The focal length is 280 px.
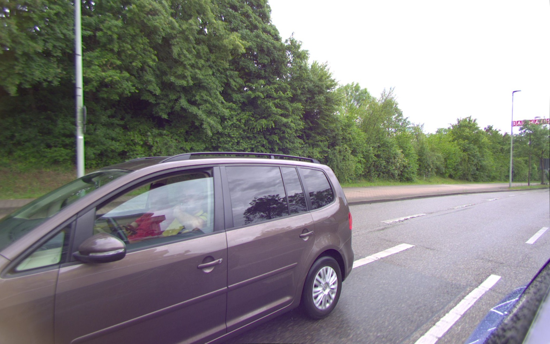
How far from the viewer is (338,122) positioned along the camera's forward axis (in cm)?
2350

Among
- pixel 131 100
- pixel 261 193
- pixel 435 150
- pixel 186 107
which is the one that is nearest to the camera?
pixel 261 193

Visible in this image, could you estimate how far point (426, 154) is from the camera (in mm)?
34487

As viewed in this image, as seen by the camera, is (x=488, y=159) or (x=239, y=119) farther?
(x=488, y=159)

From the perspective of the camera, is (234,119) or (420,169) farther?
(420,169)

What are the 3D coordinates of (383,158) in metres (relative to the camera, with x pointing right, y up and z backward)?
(11.00, 0.93, -27.75)

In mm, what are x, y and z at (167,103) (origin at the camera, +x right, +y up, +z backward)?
(-5322, 3210, -14549)

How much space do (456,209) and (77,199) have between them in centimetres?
1292

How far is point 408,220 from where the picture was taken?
343 inches

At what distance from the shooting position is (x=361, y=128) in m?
24.5

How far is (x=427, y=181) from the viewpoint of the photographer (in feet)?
95.4

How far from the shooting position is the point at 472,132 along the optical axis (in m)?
42.1

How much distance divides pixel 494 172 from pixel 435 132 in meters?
14.7

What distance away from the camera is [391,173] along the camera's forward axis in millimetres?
28630

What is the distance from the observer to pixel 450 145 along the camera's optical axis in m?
39.0

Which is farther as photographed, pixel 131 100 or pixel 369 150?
pixel 369 150

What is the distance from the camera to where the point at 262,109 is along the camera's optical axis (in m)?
18.1

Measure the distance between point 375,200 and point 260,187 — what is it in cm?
1140

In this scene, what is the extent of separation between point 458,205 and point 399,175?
16893mm

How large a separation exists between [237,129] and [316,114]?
23.9ft

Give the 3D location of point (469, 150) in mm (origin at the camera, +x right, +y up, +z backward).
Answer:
(28759, 2614, -41192)

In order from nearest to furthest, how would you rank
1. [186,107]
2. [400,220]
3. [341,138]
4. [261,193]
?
[261,193]
[400,220]
[186,107]
[341,138]

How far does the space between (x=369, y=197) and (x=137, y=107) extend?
16.6 m
